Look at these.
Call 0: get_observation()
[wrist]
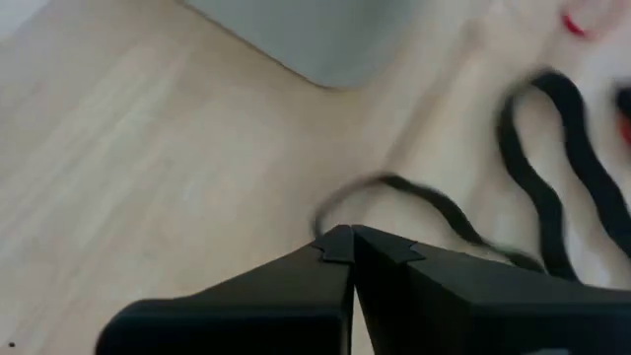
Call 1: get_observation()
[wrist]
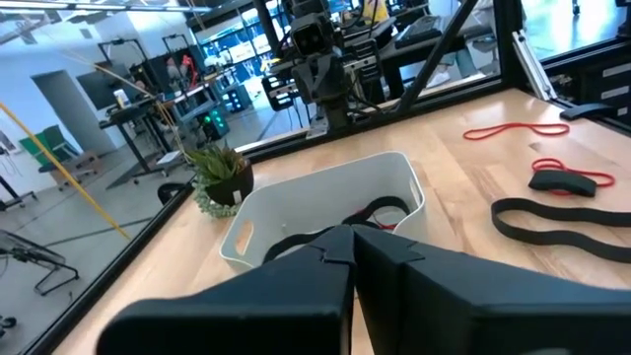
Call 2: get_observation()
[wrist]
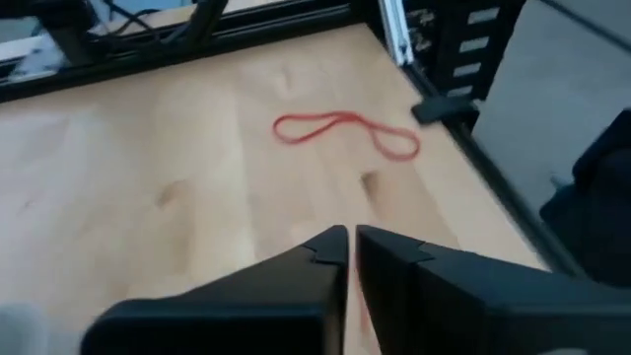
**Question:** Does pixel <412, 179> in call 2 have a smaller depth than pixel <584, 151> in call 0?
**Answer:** nope

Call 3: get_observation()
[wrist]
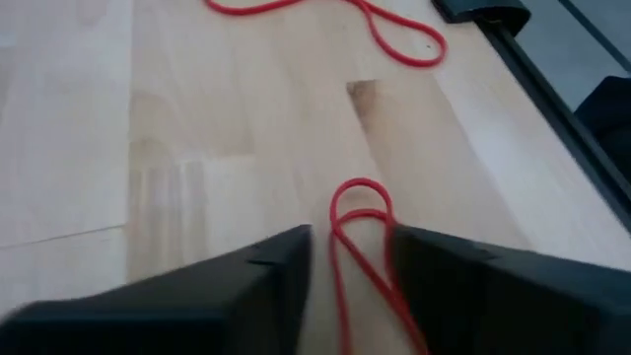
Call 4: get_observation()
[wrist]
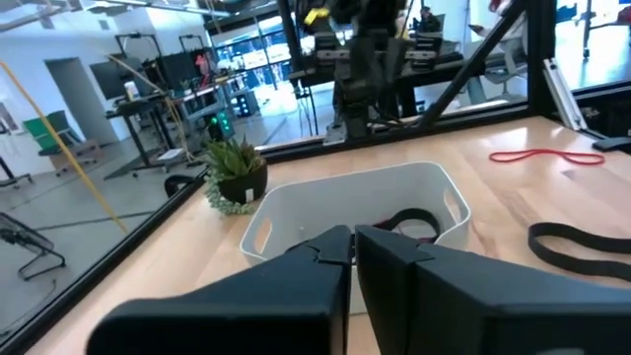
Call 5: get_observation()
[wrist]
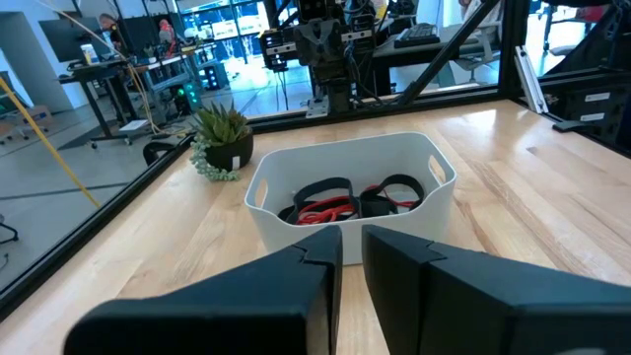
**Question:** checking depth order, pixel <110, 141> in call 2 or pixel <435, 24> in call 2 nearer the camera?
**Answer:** pixel <110, 141> in call 2

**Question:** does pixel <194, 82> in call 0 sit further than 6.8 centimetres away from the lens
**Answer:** yep

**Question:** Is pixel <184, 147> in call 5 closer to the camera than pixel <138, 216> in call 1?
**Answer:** yep

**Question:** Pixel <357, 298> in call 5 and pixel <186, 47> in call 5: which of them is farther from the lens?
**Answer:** pixel <186, 47> in call 5

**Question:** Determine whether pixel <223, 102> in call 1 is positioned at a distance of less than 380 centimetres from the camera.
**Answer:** nope

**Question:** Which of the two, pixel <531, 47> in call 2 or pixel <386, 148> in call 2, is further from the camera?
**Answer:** pixel <531, 47> in call 2

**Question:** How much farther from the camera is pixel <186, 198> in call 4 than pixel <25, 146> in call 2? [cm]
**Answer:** 32.5

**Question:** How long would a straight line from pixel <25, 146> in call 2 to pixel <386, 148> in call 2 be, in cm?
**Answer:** 37.6

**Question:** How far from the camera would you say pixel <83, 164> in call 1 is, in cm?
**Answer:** 501.9

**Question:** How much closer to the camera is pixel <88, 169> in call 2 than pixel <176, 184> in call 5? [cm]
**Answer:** 26.3

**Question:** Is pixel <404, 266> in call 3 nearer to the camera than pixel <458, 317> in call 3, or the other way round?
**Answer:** pixel <458, 317> in call 3

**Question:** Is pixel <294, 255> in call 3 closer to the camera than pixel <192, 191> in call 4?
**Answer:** yep

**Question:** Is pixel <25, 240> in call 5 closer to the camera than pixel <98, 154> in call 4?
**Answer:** yep

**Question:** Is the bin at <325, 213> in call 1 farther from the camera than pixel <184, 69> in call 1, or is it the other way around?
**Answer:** pixel <184, 69> in call 1

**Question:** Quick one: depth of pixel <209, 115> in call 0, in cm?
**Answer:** 15.8

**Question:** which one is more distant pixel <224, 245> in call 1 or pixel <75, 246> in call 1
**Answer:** pixel <75, 246> in call 1

